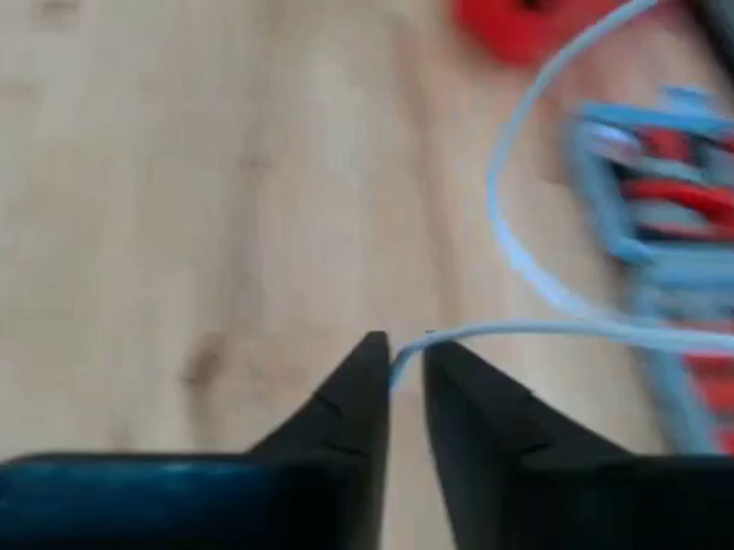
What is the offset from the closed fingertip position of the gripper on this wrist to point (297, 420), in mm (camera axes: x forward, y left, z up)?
(-43, 19, -1)

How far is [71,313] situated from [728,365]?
336 mm

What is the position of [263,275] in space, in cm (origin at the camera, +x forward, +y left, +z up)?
(25.2, 5.2, 0.0)

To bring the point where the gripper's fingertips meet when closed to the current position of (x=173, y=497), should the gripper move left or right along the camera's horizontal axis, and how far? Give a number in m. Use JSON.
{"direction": "left", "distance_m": 0.023}

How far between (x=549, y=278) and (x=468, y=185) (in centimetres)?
7.5

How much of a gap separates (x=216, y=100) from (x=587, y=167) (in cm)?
23.8

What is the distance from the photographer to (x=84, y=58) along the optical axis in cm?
29.0

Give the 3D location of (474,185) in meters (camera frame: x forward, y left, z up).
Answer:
(0.314, -0.068, 0.056)

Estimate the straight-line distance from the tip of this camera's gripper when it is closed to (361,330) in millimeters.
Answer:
142

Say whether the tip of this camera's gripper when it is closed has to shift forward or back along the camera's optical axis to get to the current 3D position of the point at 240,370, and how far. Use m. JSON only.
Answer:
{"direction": "forward", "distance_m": 0.118}

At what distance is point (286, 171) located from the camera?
11.26 inches

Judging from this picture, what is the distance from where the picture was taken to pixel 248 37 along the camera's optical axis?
1.082ft

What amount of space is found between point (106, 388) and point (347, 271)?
4.94 inches

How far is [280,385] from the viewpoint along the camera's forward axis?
229mm

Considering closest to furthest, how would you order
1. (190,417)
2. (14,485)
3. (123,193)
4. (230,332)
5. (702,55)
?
(14,485), (190,417), (230,332), (123,193), (702,55)

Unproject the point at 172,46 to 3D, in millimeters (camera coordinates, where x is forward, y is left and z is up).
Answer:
(311, 123, 144)

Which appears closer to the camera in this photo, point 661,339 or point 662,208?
point 661,339

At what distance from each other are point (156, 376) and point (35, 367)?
49 millimetres

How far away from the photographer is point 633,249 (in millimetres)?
291

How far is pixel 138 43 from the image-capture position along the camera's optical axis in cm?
30.5

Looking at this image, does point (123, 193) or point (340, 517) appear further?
point (123, 193)

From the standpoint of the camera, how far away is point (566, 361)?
0.885ft

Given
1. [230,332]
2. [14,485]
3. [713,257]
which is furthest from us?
[713,257]

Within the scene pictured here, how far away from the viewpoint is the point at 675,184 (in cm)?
32.7

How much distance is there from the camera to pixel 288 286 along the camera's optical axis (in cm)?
25.3

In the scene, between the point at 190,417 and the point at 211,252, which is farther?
the point at 211,252

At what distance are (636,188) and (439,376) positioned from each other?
11.37 inches
